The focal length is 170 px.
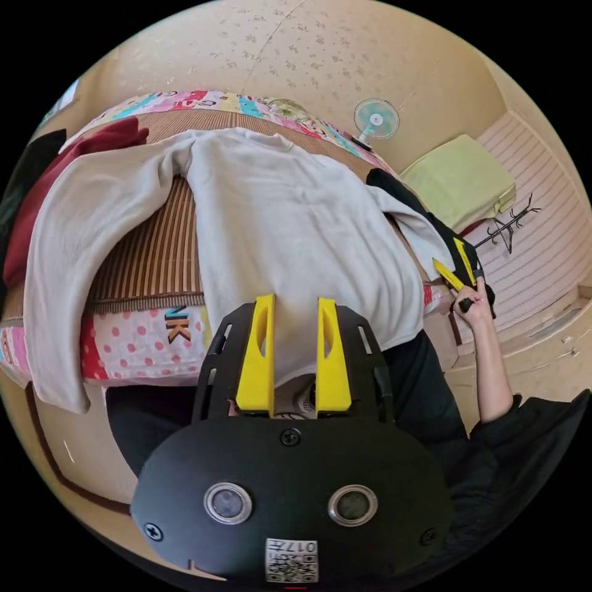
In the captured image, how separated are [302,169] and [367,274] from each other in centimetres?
27.6

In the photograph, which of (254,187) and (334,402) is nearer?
(334,402)

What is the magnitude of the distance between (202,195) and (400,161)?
2362 millimetres

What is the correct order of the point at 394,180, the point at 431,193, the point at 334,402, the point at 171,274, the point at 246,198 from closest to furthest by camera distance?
the point at 334,402, the point at 171,274, the point at 246,198, the point at 394,180, the point at 431,193

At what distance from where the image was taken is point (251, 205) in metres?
0.22

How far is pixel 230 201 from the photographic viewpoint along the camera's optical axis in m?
0.19

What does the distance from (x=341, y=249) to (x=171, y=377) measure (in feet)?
0.94

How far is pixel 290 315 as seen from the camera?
0.581 ft

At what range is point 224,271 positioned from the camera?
15.4cm

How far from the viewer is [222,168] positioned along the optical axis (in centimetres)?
20.7

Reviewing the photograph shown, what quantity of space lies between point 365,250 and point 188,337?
0.30 meters

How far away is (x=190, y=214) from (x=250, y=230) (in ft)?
0.28

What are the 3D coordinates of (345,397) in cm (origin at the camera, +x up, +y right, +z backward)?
(-3.9, 1.9, -6.5)

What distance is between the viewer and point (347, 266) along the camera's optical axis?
0.26 metres

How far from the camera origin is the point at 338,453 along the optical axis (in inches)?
1.62

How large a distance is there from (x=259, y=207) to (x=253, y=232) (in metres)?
0.06

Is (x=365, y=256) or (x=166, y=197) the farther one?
(x=365, y=256)

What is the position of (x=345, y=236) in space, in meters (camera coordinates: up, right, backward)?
(0.115, 0.082, -0.284)

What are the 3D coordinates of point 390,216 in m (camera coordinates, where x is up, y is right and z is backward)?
(0.276, 0.292, -0.473)

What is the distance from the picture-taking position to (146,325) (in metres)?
0.12

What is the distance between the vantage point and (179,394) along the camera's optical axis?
0.642 ft

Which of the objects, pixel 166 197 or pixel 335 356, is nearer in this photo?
pixel 335 356

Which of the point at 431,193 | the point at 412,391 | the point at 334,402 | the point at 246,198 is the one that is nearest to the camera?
the point at 334,402
